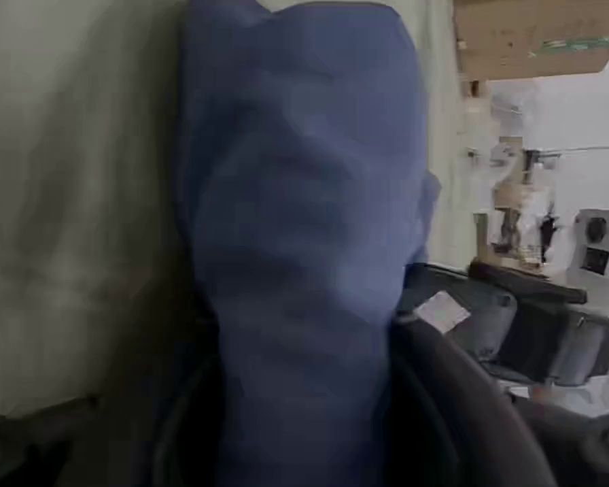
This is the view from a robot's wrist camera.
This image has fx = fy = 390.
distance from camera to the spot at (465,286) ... 0.17 metres.
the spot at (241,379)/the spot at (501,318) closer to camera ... The spot at (241,379).
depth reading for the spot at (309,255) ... 0.08 metres.
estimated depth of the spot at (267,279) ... 0.08 metres.
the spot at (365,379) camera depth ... 0.08 metres.
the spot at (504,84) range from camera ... 1.30 metres.
